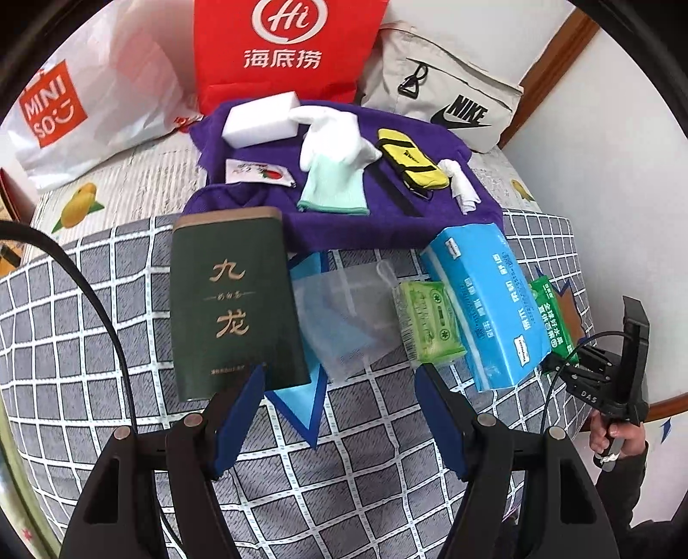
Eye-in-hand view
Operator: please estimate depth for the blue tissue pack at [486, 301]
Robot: 20 centimetres
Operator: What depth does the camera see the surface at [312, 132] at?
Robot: 23 centimetres
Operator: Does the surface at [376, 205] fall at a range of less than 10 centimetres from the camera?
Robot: No
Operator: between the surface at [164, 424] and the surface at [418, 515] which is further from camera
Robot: The surface at [418, 515]
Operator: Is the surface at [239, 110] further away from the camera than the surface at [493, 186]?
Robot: No
